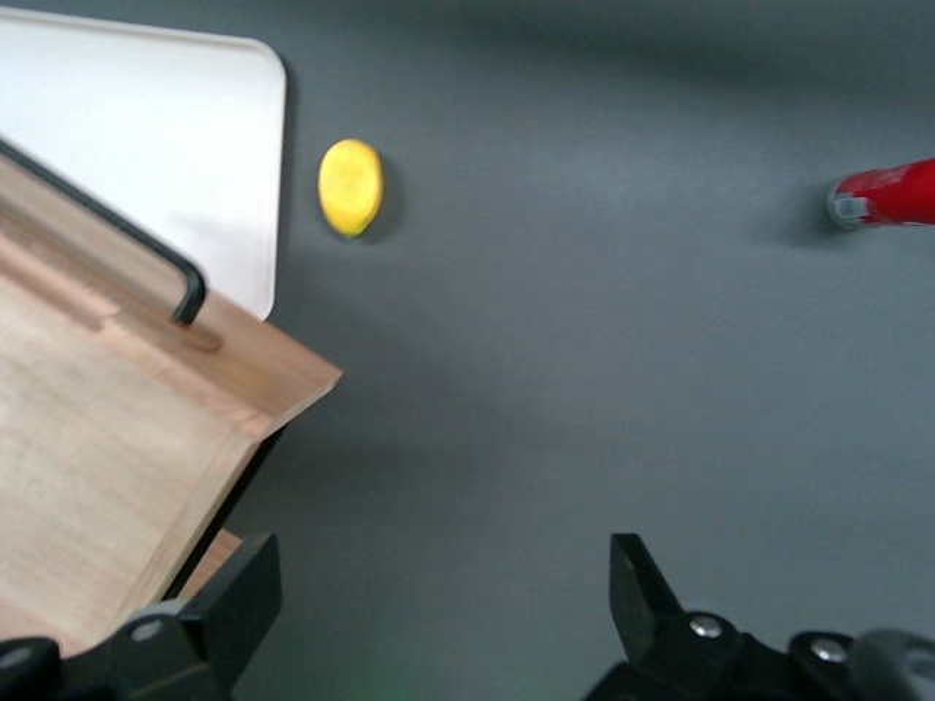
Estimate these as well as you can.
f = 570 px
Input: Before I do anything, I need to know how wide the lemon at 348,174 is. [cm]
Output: about 5.6 cm
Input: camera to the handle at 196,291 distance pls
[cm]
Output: about 30.3 cm
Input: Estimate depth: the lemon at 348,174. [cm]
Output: about 50.3 cm
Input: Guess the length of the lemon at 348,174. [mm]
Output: about 85 mm
